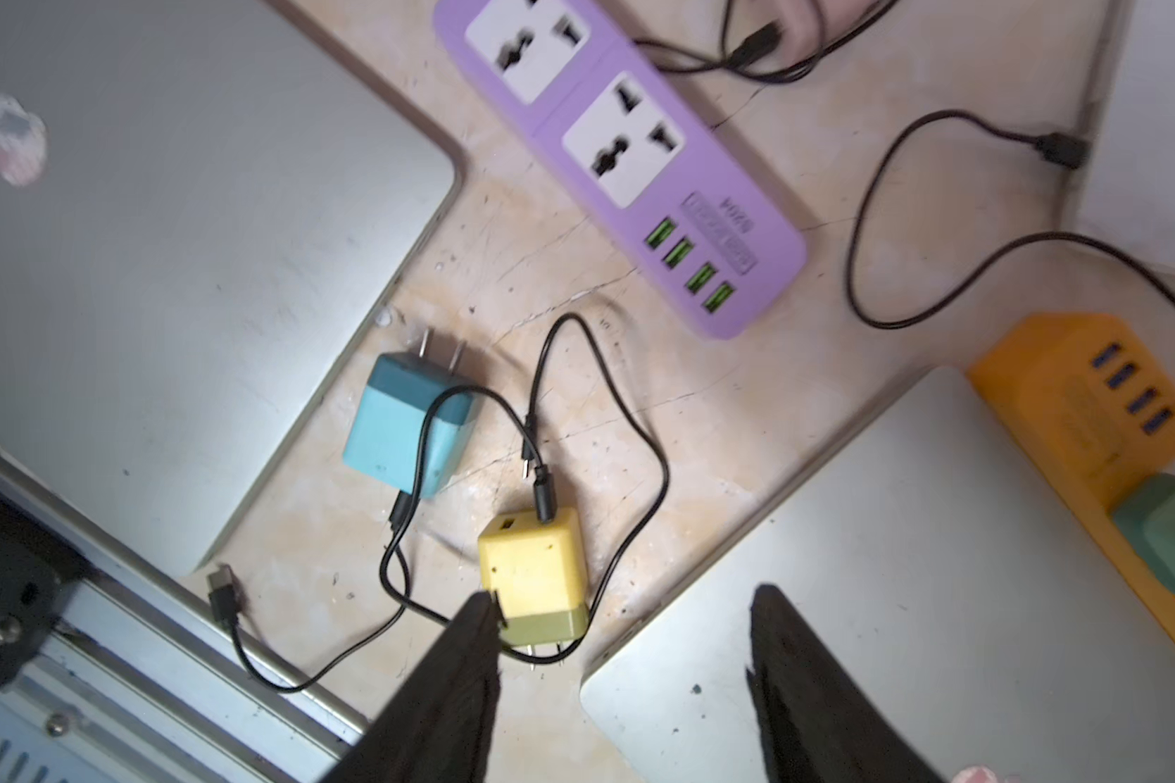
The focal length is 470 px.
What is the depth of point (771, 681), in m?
0.082
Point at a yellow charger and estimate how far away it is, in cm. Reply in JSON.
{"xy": [530, 568], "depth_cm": 19.0}
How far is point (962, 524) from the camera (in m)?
0.199
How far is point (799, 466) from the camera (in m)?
0.212
